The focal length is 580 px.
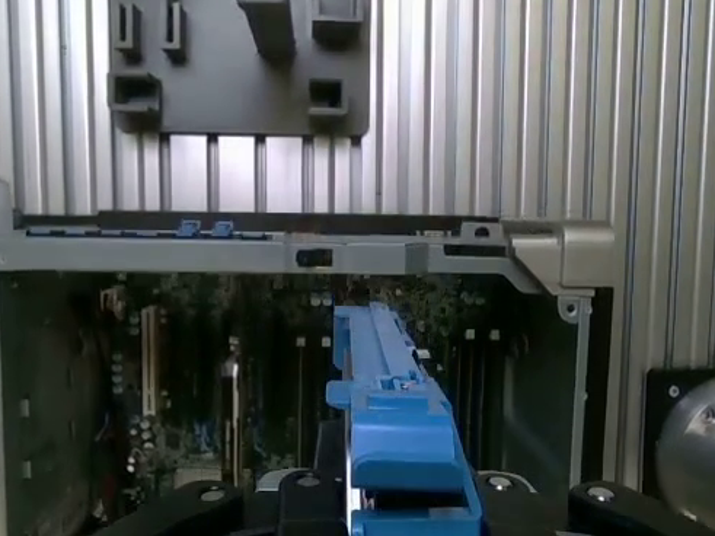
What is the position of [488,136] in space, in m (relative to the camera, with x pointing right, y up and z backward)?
(0.111, 0.112, -0.492)

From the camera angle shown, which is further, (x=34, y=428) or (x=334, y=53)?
(x=334, y=53)

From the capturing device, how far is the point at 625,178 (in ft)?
1.65

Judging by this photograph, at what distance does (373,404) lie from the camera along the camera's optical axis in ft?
0.42

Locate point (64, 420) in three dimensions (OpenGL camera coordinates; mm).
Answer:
(-208, -108, -399)

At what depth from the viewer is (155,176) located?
0.47m

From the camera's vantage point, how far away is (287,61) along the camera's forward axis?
1.530 feet

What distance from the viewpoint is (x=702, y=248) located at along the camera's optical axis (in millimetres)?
517

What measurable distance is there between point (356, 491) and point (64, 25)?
1.585 ft

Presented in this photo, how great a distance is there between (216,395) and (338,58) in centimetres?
29.5

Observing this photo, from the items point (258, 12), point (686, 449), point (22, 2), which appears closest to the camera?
point (258, 12)

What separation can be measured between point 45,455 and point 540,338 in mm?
348

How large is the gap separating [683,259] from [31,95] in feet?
1.88

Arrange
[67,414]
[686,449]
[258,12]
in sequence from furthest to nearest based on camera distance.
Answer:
1. [686,449]
2. [67,414]
3. [258,12]

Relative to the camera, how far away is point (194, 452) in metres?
0.48

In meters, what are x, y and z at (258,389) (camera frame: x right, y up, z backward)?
(-0.083, -0.101, -0.478)

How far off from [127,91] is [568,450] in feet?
1.32

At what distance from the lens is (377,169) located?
48.6 cm

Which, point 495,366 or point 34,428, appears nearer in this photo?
point 34,428

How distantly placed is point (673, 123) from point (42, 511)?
0.57 meters

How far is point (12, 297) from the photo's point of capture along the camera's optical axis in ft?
1.07

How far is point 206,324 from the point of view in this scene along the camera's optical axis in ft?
1.54
